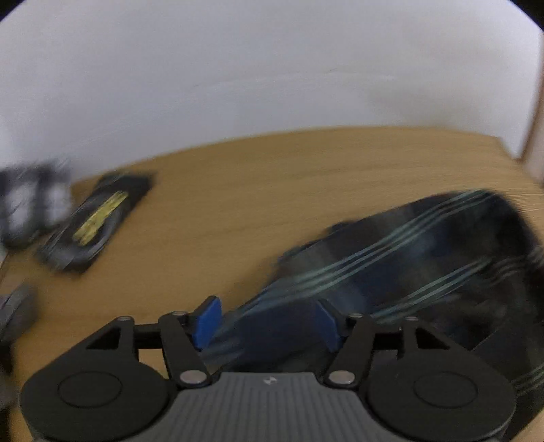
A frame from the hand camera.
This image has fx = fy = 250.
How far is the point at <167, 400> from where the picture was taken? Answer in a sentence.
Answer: The range from the camera to the point at <167, 400> is 4.9 centimetres.
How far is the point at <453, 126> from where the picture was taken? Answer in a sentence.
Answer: The range from the camera to the point at <453, 126> is 58.2 centimetres.
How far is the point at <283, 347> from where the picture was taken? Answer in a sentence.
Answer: The range from the camera to the point at <283, 347> is 22.1 centimetres.
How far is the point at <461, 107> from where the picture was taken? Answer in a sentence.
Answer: The range from the camera to the point at <461, 107> is 53.7 centimetres.
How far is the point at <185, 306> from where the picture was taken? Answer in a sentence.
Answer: The range from the camera to the point at <185, 306> is 28.2 centimetres.
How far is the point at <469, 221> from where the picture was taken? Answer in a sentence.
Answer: The range from the camera to the point at <469, 221> is 28.2 centimetres.
